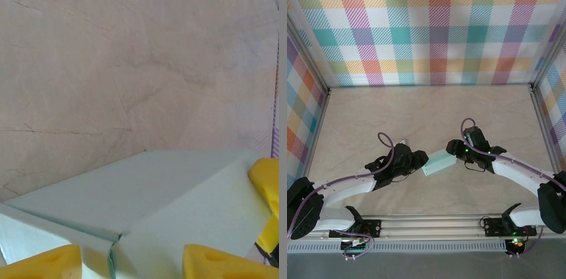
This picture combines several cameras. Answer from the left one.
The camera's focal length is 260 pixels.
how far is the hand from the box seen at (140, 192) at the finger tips Close to 4.8 cm.
